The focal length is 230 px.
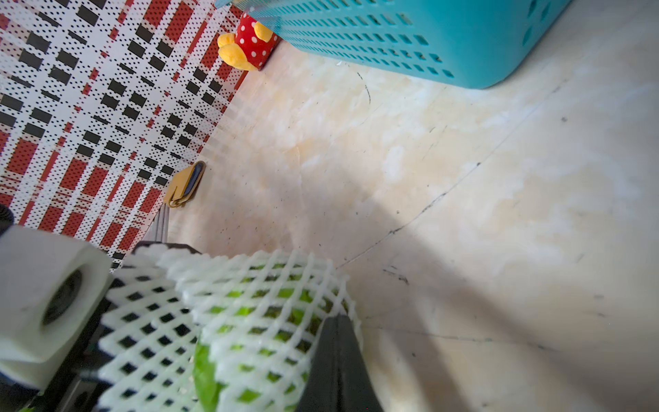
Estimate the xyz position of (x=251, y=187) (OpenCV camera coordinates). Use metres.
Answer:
(-0.096, -0.016, 0.278)

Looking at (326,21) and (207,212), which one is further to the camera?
(207,212)

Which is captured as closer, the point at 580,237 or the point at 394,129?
the point at 580,237

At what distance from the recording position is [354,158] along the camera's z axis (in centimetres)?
17.6

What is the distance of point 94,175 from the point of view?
0.50 m

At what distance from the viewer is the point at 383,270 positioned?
5.07 inches

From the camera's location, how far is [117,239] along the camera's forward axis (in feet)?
1.89

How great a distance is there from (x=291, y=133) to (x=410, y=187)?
16.6 centimetres

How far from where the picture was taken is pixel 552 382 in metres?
0.08

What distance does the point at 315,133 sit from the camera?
0.23 m

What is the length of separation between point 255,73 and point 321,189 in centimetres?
37.3

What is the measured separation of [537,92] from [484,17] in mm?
48

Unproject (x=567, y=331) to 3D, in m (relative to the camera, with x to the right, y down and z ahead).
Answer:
(0.079, 0.040, 0.077)

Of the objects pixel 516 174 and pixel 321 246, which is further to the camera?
pixel 321 246

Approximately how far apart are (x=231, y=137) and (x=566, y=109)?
16.31 inches

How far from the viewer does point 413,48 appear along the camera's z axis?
0.12m

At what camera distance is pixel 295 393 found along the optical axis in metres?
0.08
